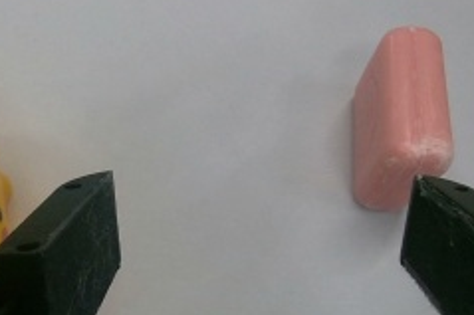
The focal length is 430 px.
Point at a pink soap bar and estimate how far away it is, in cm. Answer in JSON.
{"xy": [401, 111], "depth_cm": 18.3}
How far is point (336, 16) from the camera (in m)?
0.275
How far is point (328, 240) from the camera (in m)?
0.214
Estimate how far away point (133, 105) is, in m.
0.239
